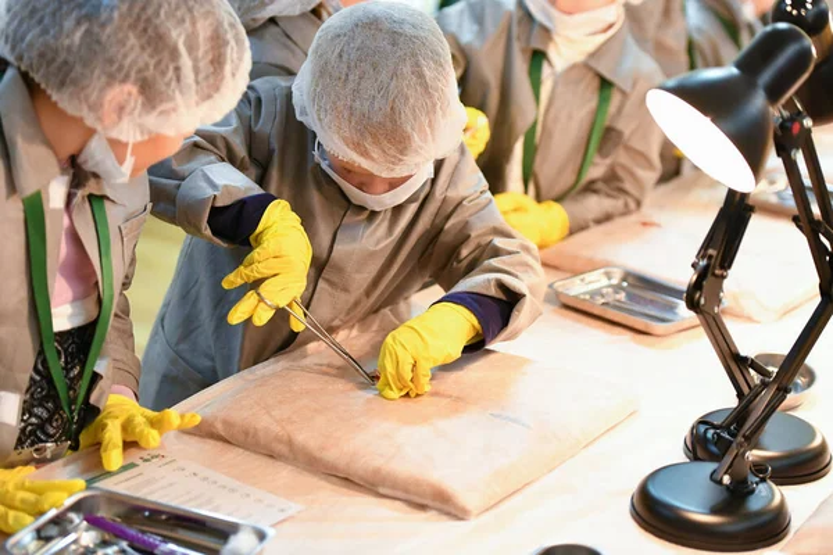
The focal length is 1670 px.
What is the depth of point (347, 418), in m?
1.894
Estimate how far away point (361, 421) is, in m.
1.888
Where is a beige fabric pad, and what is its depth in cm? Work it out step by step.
Position in the image: (415, 436)
Edge pixels: (178, 407), (628, 415)
Apparent span = √((628 − 178)² + (415 − 407)²) = 450 px
Physical span ≈ 51.0 cm
Distance from the camera = focal length × physical span ÷ apparent span = 1670 × 51.0 ÷ 450 = 189.3 cm
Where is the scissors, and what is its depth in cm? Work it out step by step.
Position in the image: (325, 337)
Edge pixels: (256, 290), (378, 380)
Apparent span = √((378 − 256)² + (380 − 290)²) = 152 px
Physical span ≈ 18.6 cm
Distance from the camera = focal length × physical span ÷ apparent span = 1670 × 18.6 ÷ 152 = 204.4 cm
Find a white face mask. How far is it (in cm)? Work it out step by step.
Position in the image: (376, 199)
Edge pixels: (321, 168), (415, 192)
Apparent span = √((415 − 321)² + (192 − 168)²) = 97 px
Physical span ≈ 11.9 cm
Distance from the camera = focal length × physical span ÷ apparent span = 1670 × 11.9 ÷ 97 = 204.9 cm
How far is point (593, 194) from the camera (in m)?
2.763
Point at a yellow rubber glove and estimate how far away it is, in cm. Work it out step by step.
Position in the image: (272, 267)
Edge pixels: (257, 325), (288, 203)
Apparent span = √((288 − 257)² + (325 − 203)²) = 126 px
Physical span ≈ 14.7 cm
Distance from the camera = focal length × physical span ÷ apparent span = 1670 × 14.7 ÷ 126 = 194.8 cm
